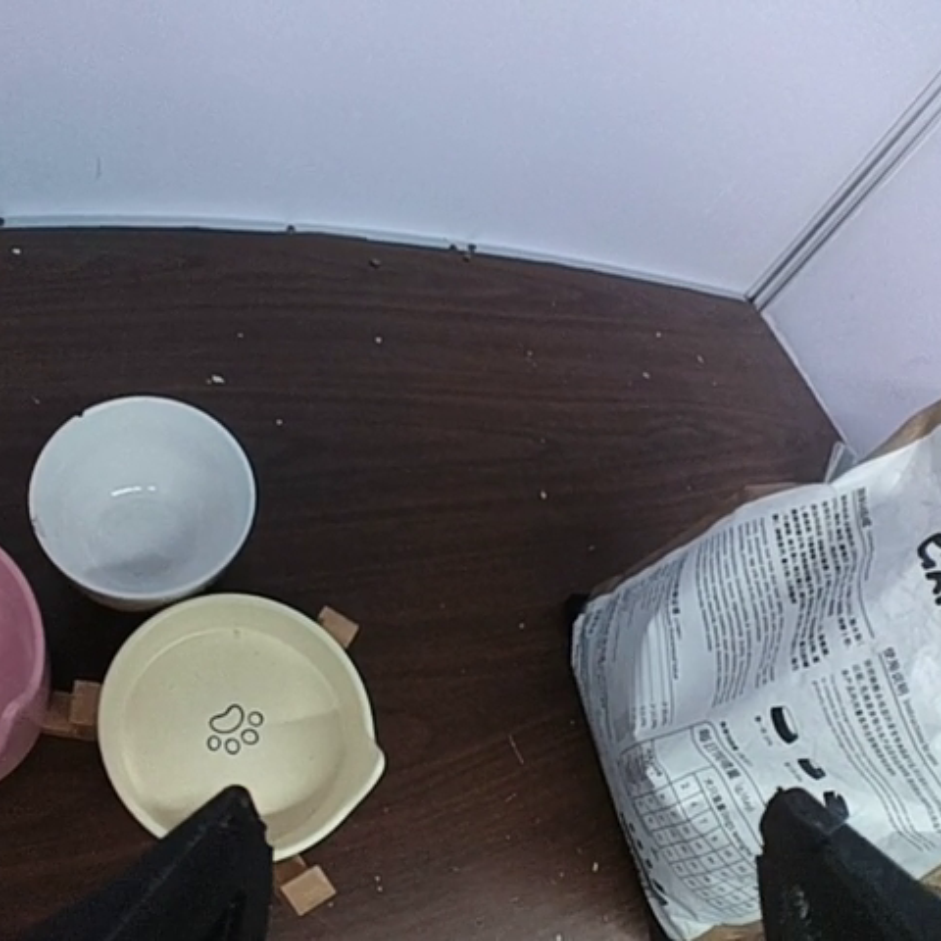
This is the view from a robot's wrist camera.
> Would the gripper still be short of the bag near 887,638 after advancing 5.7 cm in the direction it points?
Yes
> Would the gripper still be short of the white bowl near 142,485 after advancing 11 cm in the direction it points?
Yes
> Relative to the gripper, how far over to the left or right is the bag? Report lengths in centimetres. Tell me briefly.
For the bag: 14.4 cm to the right.
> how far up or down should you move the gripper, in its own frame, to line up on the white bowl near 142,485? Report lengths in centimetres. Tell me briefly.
It's 4.5 cm down.
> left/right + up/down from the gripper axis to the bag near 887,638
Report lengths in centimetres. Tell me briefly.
Move 14.4 cm to the right and 5.8 cm down.
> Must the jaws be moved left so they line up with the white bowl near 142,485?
Yes
